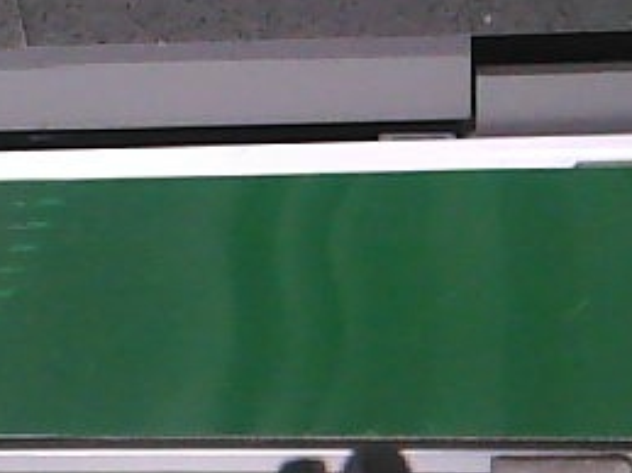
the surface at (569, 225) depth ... 37.4 centimeters
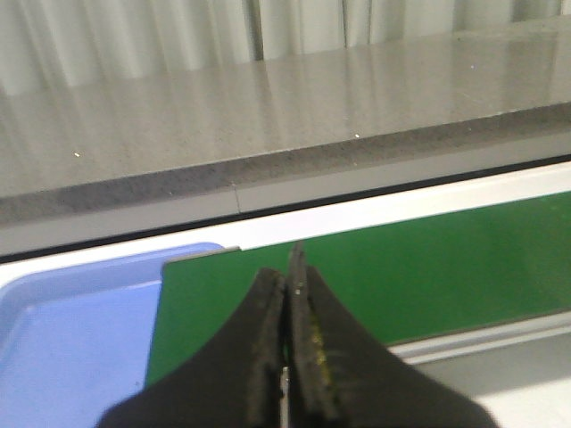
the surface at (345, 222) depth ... 57.5 centimeters
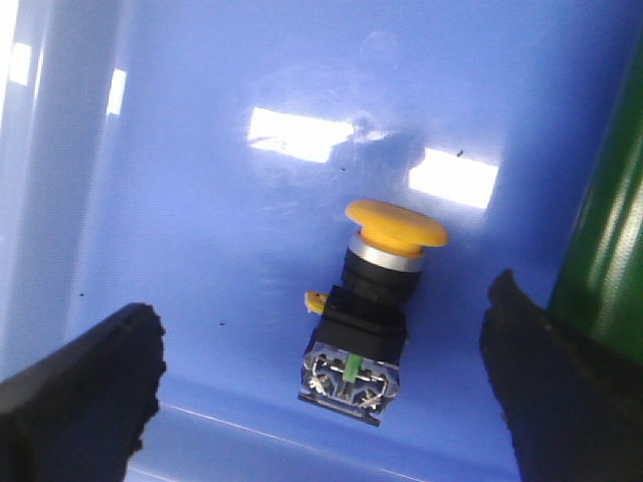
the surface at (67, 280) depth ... 21.8 centimeters
